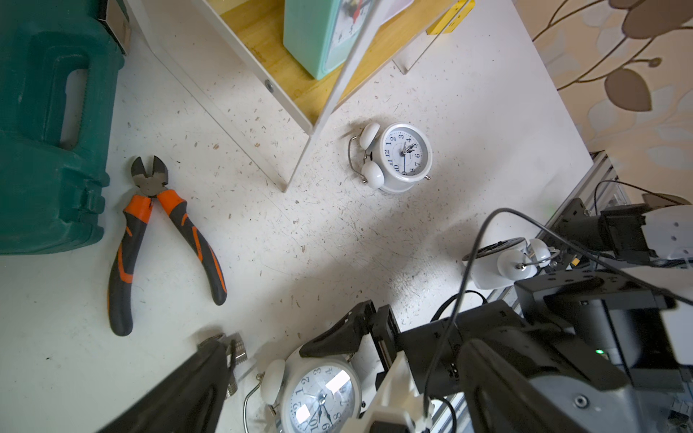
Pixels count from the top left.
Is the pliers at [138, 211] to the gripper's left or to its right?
Left.
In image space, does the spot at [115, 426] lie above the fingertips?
No.
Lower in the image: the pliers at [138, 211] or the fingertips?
The fingertips.
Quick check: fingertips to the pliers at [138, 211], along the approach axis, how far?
Around 14.2 centimetres.
